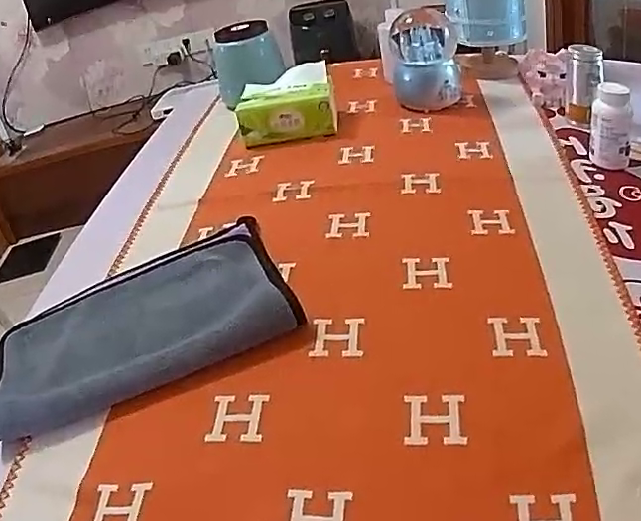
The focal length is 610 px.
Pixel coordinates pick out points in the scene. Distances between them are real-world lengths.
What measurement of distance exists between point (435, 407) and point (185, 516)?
197mm

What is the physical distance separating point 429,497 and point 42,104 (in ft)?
9.066

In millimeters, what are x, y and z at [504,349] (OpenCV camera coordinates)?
(147, 67, 467)

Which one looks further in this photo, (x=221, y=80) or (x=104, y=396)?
(x=221, y=80)

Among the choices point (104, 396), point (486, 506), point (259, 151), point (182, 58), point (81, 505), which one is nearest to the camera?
point (486, 506)

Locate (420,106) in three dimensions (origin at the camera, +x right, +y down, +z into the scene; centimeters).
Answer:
(14.6, -23.6, 88.9)

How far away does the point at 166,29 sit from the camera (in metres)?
2.381

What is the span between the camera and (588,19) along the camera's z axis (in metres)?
1.533

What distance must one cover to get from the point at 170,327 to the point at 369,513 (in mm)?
264

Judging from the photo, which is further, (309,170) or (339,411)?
(309,170)

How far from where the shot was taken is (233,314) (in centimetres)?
52.5

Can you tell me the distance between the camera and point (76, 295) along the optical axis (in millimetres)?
639

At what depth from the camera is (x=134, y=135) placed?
2243 millimetres

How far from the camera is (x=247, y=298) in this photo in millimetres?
540

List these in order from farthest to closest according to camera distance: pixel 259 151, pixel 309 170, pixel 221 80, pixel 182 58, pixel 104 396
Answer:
pixel 182 58 > pixel 221 80 > pixel 259 151 > pixel 309 170 > pixel 104 396

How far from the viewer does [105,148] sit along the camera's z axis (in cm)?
228.0

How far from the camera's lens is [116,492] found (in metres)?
0.411

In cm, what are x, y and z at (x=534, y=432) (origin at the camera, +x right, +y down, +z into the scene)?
(15.2, 11.6, 39.6)

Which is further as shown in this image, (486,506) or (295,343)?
(295,343)

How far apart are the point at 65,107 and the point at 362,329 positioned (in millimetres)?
2541

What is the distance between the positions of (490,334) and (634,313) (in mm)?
135

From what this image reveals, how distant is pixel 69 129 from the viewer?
2.495 meters

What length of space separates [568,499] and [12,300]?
2.265m
